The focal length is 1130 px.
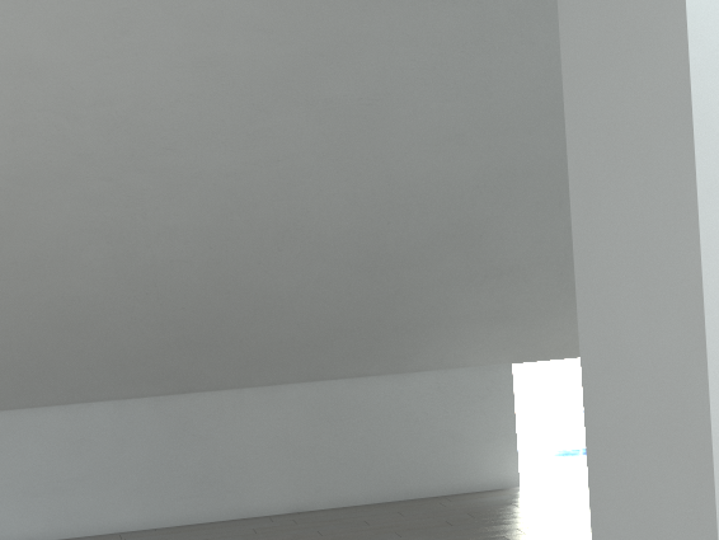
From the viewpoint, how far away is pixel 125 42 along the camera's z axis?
5027 mm

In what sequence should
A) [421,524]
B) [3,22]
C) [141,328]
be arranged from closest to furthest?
1. [3,22]
2. [141,328]
3. [421,524]

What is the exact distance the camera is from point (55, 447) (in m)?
7.43

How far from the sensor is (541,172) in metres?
6.52

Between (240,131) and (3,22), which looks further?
(240,131)

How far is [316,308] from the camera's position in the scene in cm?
715

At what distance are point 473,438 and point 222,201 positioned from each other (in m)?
3.10

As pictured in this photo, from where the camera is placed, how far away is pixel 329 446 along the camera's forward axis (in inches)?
313

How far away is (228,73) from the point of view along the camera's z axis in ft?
17.5

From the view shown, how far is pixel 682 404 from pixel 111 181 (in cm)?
351

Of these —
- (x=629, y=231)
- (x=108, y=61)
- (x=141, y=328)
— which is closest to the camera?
(x=629, y=231)

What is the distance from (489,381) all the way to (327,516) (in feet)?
5.12

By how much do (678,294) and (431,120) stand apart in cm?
303

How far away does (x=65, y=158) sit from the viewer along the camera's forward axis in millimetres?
5535

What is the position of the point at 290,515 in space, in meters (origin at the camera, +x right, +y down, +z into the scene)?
(-0.48, 1.71, 7.81)

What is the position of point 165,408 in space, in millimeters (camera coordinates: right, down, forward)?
(-1330, 952, 7636)

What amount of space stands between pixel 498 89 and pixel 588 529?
112 inches

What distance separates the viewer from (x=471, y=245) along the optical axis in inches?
274

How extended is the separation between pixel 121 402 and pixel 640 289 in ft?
16.4

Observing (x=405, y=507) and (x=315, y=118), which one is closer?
(x=315, y=118)

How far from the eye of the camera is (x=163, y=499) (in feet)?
25.0

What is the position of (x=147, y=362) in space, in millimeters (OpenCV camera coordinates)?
(-1378, 605, 7243)

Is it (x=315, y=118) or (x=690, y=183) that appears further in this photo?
(x=315, y=118)
